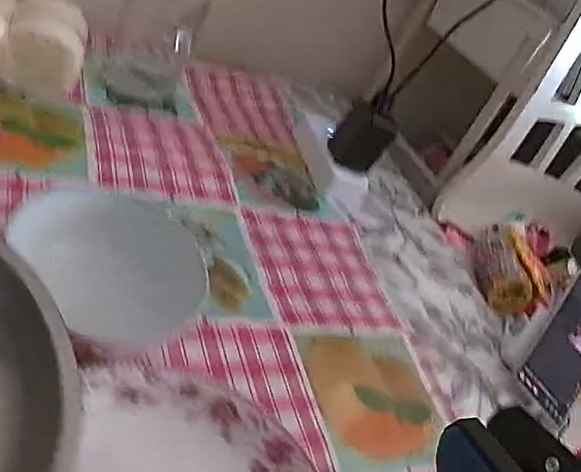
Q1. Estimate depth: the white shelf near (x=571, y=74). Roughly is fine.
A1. 58 centimeters

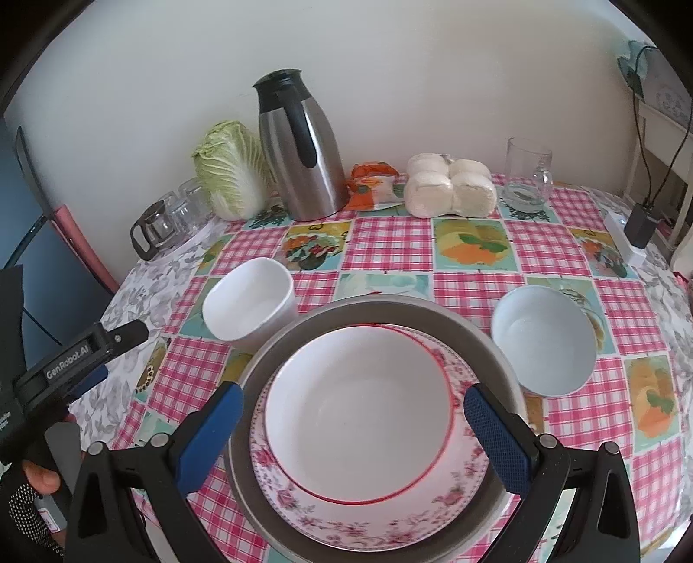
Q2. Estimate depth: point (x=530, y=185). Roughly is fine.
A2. 32 centimeters

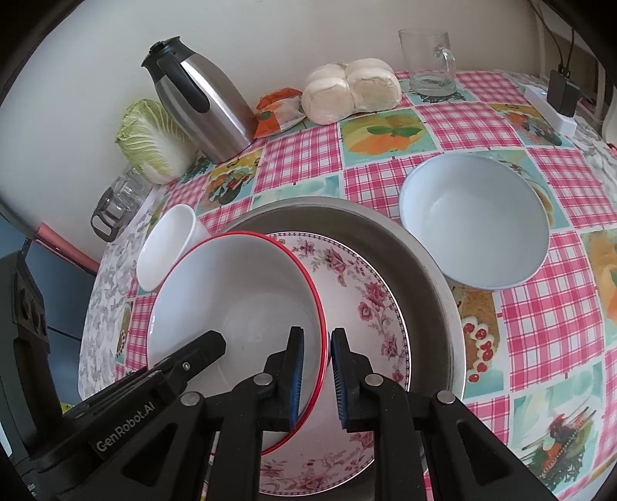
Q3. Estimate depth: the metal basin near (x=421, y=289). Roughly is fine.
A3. 11 centimeters

